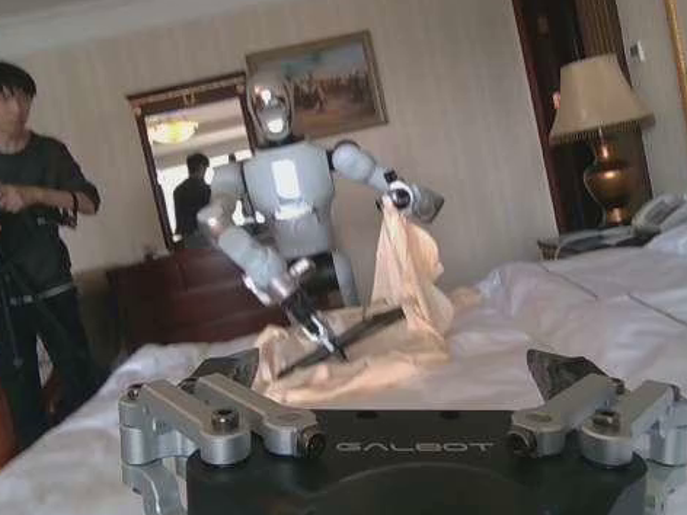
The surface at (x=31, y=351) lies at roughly 2.26 m from the camera.
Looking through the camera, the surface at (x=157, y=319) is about 3.26 m away.
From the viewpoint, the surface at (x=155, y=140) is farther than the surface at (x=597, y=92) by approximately 1.30 m.
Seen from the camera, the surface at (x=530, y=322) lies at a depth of 1.23 m.
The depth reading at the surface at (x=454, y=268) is 3.76 m.
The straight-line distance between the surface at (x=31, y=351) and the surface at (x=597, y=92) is 2.49 m.
